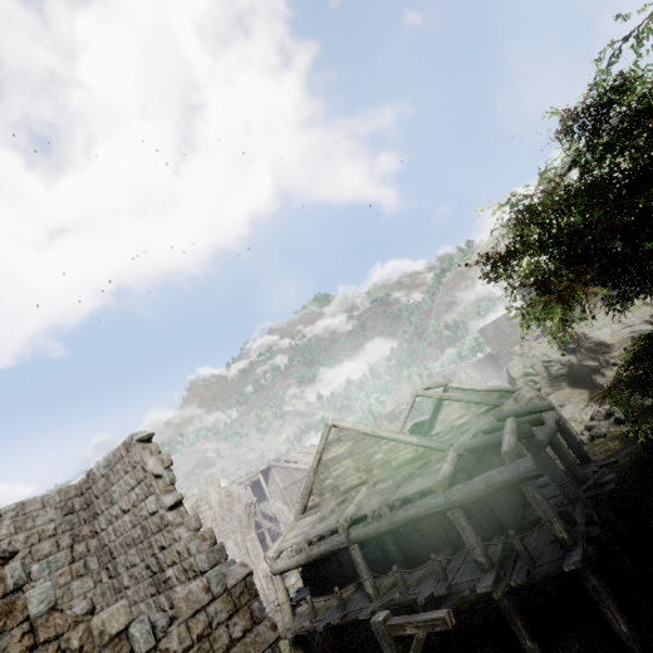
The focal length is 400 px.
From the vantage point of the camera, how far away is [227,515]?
32.8 meters

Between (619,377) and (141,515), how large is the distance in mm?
12442

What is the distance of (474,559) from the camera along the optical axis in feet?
42.7

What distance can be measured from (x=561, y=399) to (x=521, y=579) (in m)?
25.6

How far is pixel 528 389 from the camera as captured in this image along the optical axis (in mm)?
25208

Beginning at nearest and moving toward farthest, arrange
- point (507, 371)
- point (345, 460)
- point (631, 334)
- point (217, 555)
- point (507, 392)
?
1. point (217, 555)
2. point (345, 460)
3. point (507, 392)
4. point (631, 334)
5. point (507, 371)

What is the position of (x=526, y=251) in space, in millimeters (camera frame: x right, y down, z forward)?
(4037, -1482, 8202)

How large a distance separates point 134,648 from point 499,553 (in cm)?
1027

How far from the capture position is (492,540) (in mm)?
13194

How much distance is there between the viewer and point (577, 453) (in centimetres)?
1632

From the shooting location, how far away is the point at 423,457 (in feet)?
50.4

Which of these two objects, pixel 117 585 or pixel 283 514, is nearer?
pixel 117 585

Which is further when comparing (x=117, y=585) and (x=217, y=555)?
(x=117, y=585)

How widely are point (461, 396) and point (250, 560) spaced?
21.5 metres

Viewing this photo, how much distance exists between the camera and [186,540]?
9.03 metres

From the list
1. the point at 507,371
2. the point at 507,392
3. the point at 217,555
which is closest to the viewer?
the point at 217,555

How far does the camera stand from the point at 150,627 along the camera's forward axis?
653cm

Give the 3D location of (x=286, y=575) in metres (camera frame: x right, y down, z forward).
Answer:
(-3.96, 24.94, 39.92)

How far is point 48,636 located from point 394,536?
12544 millimetres

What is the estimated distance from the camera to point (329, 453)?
58.6 feet

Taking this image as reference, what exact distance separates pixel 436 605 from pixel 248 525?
2293cm

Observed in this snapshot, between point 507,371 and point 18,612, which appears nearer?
point 18,612

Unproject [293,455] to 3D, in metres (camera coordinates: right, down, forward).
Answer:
(-3.99, 15.48, 47.77)
